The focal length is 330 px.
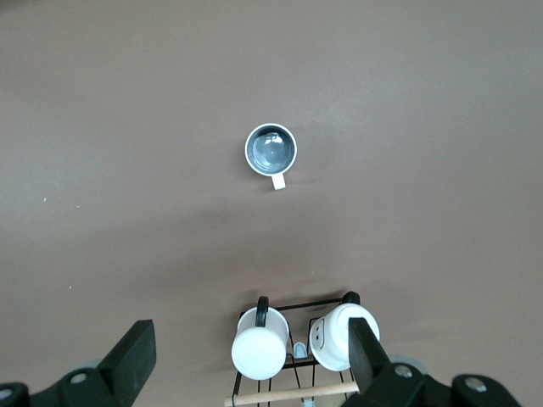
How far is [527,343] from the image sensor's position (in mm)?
648

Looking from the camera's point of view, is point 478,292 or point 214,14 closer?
point 214,14

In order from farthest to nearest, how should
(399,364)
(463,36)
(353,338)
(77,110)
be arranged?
1. (77,110)
2. (463,36)
3. (353,338)
4. (399,364)

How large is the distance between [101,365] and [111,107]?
0.595 metres

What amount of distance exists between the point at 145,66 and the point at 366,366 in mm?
623

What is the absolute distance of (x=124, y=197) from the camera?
62.9cm

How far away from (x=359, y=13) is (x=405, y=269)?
474mm

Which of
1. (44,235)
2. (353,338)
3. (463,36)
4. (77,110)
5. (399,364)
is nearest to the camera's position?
(399,364)

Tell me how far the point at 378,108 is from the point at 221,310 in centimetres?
48.9

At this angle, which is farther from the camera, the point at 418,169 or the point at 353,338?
the point at 418,169

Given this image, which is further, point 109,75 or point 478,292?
point 478,292

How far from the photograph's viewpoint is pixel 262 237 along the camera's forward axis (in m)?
0.633

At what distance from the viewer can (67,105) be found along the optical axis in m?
0.605

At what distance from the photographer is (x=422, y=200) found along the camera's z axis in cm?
61.1

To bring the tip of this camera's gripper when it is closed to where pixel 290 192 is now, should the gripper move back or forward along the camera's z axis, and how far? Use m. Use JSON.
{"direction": "forward", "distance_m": 0.454}

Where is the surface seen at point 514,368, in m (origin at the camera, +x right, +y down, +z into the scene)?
(0.486, 0.330, 0.657)

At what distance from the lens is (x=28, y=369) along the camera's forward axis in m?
0.692

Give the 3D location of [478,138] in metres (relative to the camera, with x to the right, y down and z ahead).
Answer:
(0.371, -0.120, 0.590)

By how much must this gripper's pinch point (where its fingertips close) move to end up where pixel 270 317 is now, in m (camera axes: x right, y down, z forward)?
(0.005, 0.131, 0.392)

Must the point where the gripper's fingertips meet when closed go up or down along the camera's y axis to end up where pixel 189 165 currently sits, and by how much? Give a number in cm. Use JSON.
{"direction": "up", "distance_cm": 13.3}

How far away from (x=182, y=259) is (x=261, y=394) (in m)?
0.283

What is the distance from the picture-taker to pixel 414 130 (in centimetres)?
59.2

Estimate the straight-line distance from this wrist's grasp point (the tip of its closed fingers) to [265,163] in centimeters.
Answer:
43.7

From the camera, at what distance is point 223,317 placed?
0.660 meters

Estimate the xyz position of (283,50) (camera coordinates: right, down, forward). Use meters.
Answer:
(0.018, -0.273, 0.578)

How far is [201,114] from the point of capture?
0.601m

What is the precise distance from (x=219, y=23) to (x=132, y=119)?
0.768 feet
